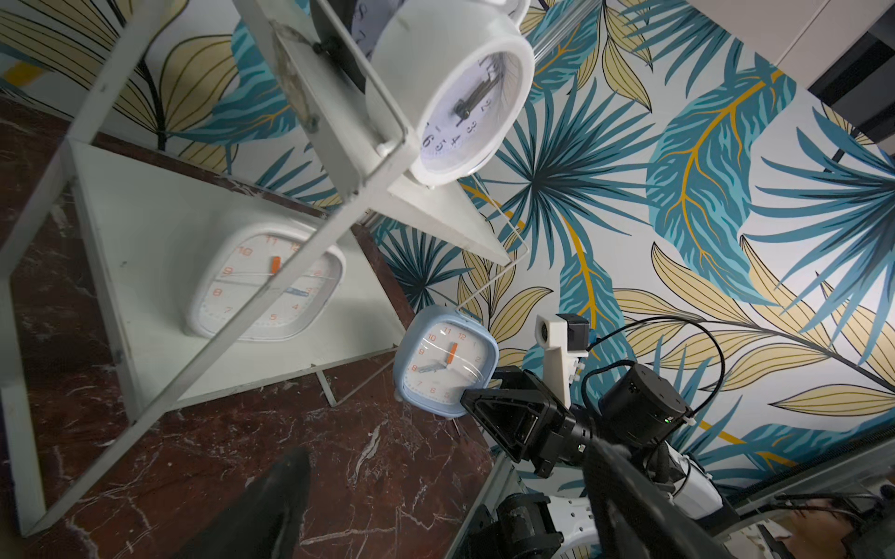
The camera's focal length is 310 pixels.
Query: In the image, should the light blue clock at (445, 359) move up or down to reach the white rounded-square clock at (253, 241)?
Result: up
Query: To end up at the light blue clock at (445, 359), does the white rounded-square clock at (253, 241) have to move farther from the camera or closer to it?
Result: farther
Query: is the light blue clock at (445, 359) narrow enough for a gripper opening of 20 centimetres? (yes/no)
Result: yes
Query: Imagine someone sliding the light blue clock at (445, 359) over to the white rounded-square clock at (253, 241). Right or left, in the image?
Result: left
